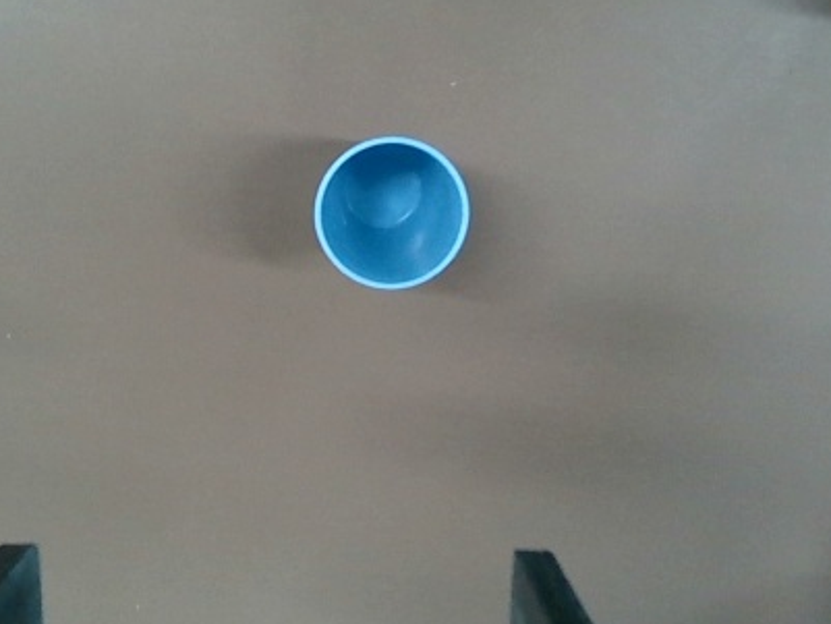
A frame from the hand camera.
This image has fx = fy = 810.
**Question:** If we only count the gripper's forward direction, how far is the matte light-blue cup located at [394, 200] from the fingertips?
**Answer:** 35.8 centimeters.

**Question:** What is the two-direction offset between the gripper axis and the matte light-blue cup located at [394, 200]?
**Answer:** Right: 5.1 centimeters, up: 6.8 centimeters.

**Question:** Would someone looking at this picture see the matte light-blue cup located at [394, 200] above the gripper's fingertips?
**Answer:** Yes.

